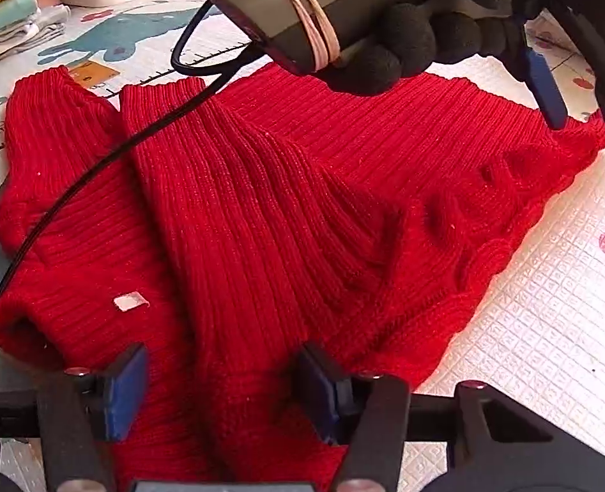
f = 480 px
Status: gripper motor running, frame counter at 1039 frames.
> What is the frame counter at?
1039 frames
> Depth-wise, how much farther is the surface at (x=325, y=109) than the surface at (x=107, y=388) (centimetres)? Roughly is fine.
Depth difference is 22 cm.
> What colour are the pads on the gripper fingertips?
Dark blue
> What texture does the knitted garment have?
Ribbed
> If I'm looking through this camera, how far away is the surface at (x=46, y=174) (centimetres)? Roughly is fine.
It's roughly 27 cm from the lens.
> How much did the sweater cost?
I can't tell the sweater's price from the photo.
